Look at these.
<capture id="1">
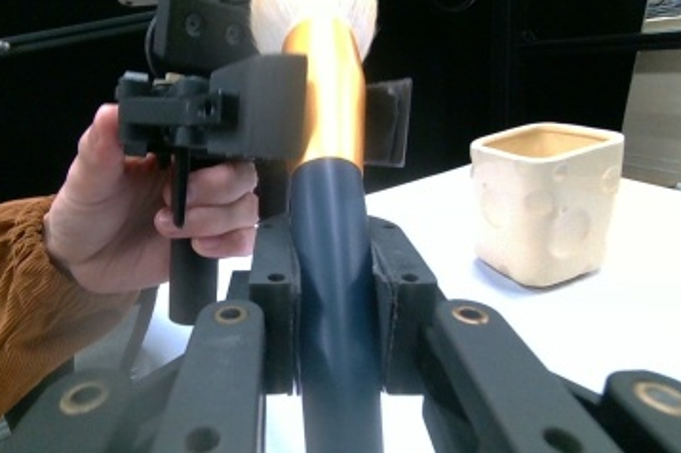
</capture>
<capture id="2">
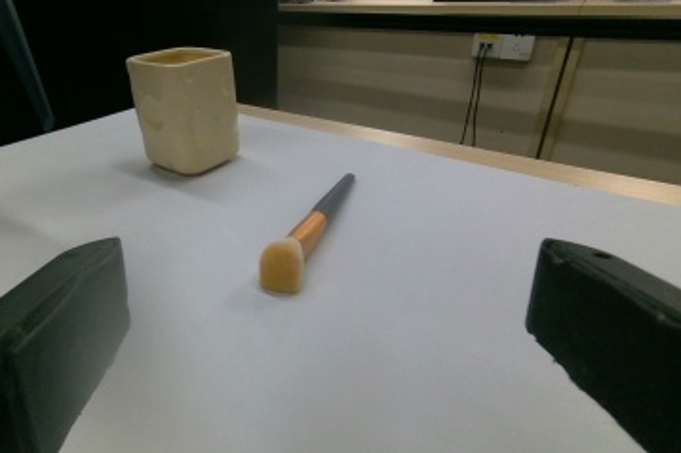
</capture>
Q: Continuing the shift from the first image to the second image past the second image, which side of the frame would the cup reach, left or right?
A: left
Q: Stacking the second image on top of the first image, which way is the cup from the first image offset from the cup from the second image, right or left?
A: right
